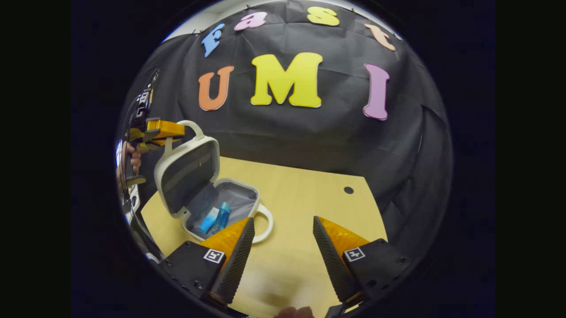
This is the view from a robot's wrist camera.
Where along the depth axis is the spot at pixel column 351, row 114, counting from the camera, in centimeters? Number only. 58.2
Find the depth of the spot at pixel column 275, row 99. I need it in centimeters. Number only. 66.1
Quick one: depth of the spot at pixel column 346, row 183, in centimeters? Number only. 67.0
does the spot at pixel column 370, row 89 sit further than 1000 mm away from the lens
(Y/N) N
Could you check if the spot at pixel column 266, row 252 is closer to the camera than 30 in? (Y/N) Y
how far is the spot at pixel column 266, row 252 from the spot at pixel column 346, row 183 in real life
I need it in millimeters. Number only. 524
